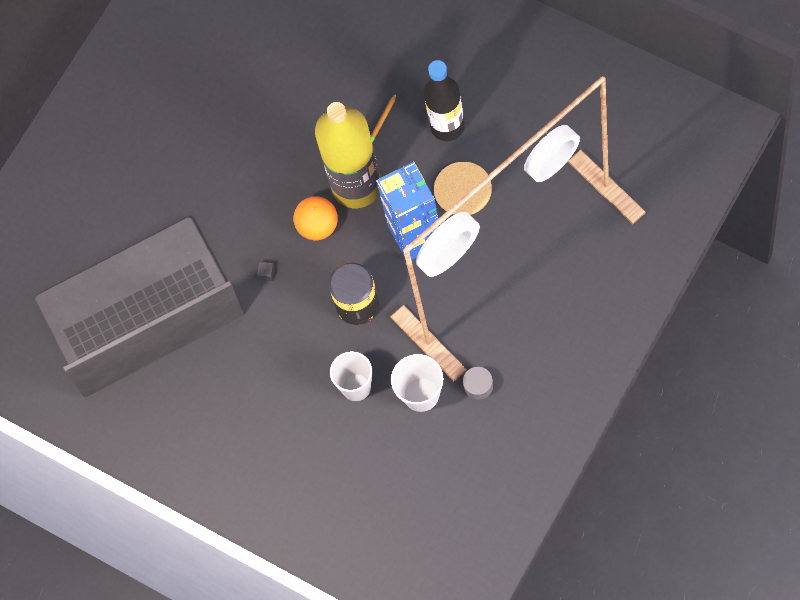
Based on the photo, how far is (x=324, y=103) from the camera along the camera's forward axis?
14.593 ft

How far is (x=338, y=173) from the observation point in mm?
4235

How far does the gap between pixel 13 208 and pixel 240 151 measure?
1.341ft

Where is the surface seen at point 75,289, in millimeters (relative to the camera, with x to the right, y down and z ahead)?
(-557, -18, 4356)

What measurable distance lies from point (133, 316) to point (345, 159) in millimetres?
473

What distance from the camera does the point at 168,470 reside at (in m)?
4.24

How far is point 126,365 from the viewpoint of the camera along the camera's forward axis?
4248mm

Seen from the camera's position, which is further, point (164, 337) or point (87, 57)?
point (87, 57)

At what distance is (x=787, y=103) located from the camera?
14.145 feet

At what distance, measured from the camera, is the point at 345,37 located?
4.49 m

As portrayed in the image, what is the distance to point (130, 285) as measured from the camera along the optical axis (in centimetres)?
435.0

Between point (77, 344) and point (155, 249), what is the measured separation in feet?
0.70

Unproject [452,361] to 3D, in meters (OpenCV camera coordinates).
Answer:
(0.088, 0.103, 4.250)

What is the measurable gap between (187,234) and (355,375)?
0.39 meters

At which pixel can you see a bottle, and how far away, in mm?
(443, 104), 4266 mm

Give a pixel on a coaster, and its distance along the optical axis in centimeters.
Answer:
(460, 184), 436.8 centimeters

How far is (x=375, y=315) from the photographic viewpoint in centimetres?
430.4

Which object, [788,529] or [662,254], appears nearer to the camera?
[662,254]
